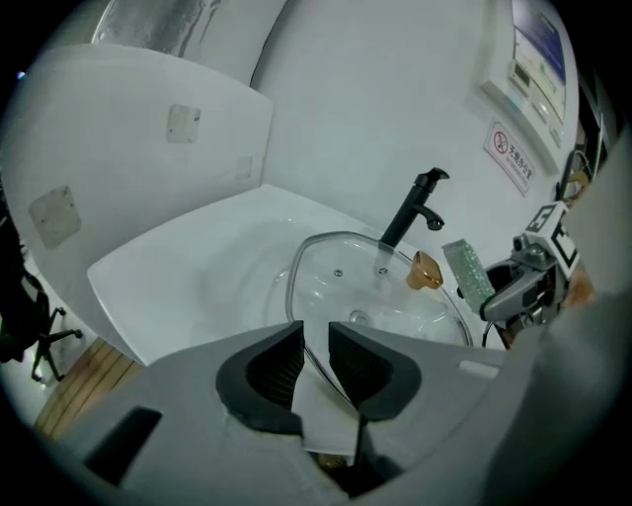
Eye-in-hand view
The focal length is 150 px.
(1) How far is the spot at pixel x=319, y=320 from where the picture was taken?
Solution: around 271 millimeters
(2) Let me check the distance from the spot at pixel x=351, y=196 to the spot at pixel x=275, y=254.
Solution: around 279 millimeters
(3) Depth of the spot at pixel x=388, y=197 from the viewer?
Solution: around 364 millimeters
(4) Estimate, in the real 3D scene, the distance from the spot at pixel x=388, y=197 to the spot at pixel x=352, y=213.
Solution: around 110 millimeters
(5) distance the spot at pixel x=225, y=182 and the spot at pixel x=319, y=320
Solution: around 356 millimeters
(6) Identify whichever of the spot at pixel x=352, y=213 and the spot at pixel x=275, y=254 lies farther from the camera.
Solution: the spot at pixel x=352, y=213
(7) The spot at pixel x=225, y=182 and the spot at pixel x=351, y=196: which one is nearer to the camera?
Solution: the spot at pixel x=225, y=182
